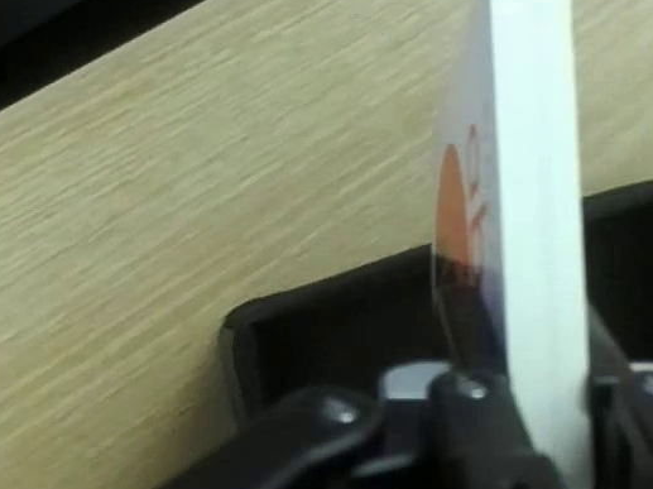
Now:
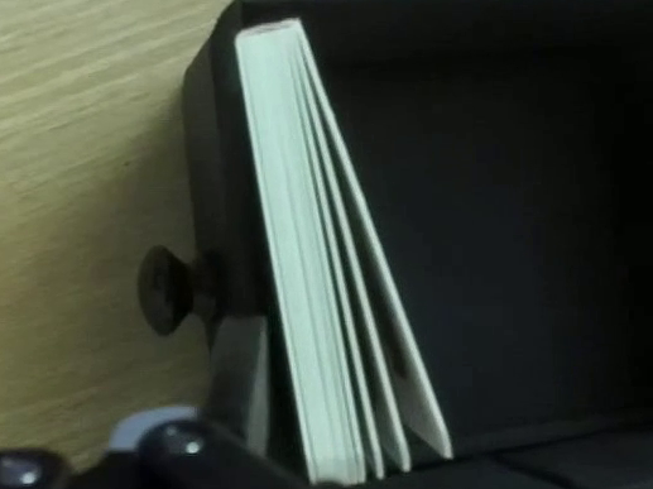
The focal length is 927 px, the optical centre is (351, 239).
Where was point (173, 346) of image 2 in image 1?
out of view
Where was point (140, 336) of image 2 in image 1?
out of view
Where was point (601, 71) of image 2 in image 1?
[623, 225]
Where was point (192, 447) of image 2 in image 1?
on the gripper
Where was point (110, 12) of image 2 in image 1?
[143, 273]
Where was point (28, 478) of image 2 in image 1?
on the gripper
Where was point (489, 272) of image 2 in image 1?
hidden
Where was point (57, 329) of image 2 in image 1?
out of view
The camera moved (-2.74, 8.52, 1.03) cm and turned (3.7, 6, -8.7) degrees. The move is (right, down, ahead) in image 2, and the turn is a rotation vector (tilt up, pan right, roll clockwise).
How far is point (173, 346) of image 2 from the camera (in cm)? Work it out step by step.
Match in image 1: out of view, so can't triangulate
Estimated depth ~ 27.4 cm
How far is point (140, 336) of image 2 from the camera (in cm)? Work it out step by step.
Match in image 1: out of view, so can't triangulate
Estimated depth ~ 27.2 cm
